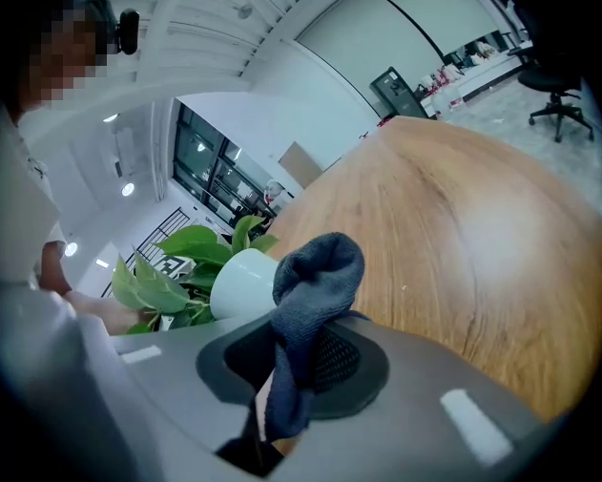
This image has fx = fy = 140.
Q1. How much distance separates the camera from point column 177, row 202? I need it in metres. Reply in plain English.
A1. The depth at point column 177, row 202 is 5.38m.

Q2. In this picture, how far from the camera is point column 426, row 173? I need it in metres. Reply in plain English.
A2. The depth at point column 426, row 173 is 0.18m.

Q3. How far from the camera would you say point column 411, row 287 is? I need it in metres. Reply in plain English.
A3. As far as I can tell, point column 411, row 287 is 0.12m from the camera.

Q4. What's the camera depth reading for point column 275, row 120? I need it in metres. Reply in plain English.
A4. The depth of point column 275, row 120 is 2.34m.

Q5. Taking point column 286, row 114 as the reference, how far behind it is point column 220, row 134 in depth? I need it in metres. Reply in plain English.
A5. In this image, point column 220, row 134 is behind point column 286, row 114 by roughly 0.76m.

